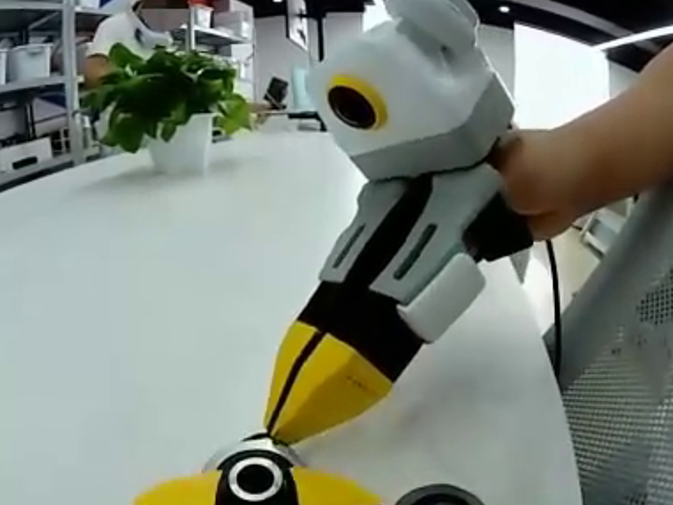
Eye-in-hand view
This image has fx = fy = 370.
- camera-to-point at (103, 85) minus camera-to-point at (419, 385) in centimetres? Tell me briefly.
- Approximately 41.6 centimeters.
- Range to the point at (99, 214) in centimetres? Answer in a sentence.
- I'd estimate 47.2 centimeters.
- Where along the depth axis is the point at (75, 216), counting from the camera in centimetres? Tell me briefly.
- Roughly 46.7 centimeters.
